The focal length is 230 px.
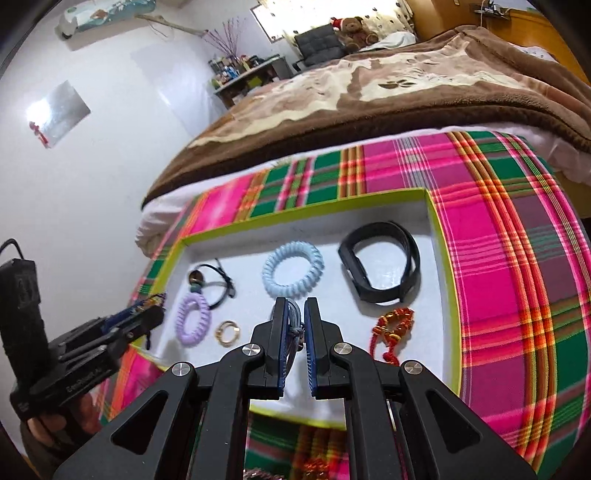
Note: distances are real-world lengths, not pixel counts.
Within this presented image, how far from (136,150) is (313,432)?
5.788 ft

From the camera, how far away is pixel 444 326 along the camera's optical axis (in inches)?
4.32

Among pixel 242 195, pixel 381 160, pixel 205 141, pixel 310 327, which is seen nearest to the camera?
pixel 310 327

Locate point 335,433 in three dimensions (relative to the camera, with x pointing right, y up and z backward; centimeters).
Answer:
(2.5, -11.1, -10.1)

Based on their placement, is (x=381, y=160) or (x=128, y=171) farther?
(x=128, y=171)

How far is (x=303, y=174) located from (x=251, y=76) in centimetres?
240.2

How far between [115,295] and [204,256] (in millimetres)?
1264

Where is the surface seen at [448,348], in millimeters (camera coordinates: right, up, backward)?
(84, -54, -93)

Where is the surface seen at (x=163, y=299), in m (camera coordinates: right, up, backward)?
(-0.126, -0.050, -0.191)

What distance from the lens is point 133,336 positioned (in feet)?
0.43

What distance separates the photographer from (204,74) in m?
1.75

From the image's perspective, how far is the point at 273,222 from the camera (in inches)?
8.13

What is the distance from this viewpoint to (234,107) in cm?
107.2

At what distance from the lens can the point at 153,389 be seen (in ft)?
0.16

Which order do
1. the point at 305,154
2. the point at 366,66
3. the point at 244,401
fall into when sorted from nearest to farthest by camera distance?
the point at 244,401
the point at 305,154
the point at 366,66

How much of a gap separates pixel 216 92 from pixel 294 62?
857 mm

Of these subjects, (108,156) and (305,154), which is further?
(108,156)

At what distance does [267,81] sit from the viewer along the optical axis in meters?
1.91

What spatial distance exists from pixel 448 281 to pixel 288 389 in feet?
0.39

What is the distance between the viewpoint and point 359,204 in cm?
16.8

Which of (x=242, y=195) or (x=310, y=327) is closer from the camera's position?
(x=310, y=327)

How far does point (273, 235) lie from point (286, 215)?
27mm

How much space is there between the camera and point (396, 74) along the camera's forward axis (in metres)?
0.62
